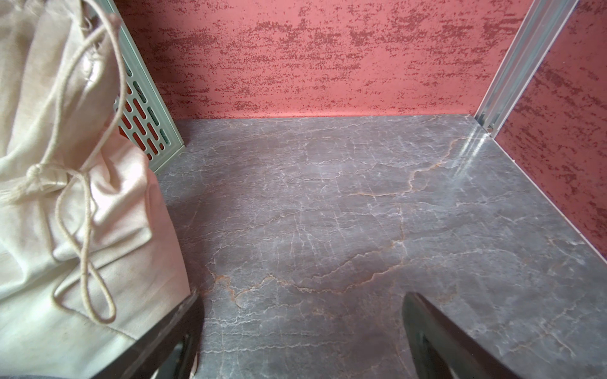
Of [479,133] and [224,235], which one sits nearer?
[224,235]

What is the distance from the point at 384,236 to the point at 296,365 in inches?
5.40

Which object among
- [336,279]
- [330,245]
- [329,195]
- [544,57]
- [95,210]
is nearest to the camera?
[95,210]

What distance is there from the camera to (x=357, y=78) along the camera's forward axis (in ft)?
1.258

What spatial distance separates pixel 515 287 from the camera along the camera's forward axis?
7.31 inches

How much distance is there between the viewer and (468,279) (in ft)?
0.631

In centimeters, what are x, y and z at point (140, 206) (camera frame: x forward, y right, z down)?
(13.4, -10.0, 1.3)

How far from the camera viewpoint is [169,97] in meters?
0.440

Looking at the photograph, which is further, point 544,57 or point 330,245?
point 544,57

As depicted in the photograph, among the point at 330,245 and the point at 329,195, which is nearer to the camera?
the point at 330,245

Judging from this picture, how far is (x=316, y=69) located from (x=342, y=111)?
93 mm

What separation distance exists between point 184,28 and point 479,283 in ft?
1.658

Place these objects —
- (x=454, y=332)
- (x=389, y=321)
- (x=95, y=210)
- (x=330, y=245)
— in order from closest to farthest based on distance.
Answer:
(x=454, y=332) < (x=95, y=210) < (x=389, y=321) < (x=330, y=245)

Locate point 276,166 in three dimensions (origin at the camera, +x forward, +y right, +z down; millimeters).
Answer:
(316, -34, -27)

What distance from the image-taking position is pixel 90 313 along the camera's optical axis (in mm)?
110

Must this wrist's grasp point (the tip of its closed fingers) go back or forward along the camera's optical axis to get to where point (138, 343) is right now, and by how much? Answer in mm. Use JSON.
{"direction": "back", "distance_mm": 29}

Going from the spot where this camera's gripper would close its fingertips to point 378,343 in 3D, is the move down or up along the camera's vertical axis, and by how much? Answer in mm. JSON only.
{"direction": "down", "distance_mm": 64}

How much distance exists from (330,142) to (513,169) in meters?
0.245

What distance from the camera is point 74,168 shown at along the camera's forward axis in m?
0.114

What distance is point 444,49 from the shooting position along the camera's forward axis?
0.345 meters

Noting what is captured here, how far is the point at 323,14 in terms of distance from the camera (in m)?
0.326

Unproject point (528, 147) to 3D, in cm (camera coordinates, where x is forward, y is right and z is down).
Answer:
(33.6, 36.2, -5.6)

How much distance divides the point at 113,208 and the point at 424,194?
29.5 cm

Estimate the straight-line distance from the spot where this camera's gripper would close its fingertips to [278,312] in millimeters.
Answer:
105

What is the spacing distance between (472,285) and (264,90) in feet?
1.324

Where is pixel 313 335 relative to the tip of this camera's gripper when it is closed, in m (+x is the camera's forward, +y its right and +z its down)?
(0.077, 0.011, 0.062)

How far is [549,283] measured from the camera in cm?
18.6
